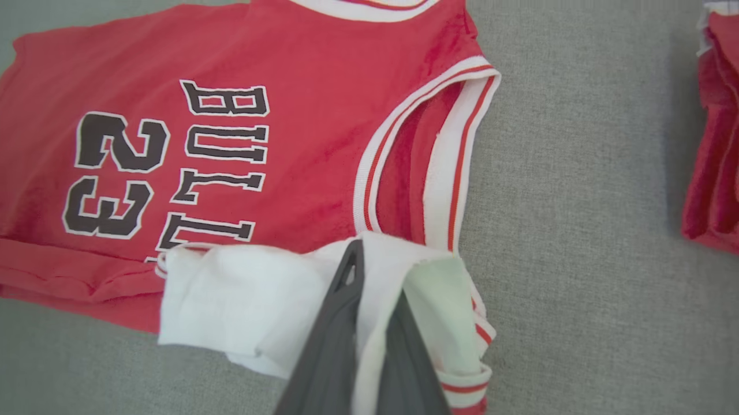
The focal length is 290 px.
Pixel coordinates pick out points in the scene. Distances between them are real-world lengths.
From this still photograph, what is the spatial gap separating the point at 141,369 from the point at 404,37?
0.270m

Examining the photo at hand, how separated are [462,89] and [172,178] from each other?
19.6 centimetres

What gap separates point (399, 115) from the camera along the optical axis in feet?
0.567

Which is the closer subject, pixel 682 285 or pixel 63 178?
pixel 682 285

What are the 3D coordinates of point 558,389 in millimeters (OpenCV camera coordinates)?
(96, 93, 140)

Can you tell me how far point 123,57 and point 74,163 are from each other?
3.68 inches

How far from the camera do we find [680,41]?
176 mm

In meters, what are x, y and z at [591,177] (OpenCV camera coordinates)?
(0.128, -0.016, 0.161)

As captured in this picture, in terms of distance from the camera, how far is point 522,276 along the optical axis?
0.153 metres

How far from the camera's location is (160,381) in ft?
0.535

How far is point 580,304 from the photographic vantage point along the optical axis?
146mm

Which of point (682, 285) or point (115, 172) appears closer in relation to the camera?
point (682, 285)

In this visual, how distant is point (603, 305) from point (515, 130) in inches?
4.24

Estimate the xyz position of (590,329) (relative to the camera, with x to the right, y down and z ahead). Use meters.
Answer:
(0.115, 0.064, 0.143)

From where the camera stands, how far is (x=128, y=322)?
16.7 cm

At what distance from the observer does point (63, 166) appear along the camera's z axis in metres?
0.197

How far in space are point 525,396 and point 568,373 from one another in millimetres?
25

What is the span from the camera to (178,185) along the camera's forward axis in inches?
7.27

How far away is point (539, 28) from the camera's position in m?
0.191

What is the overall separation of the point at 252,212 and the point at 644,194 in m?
0.227
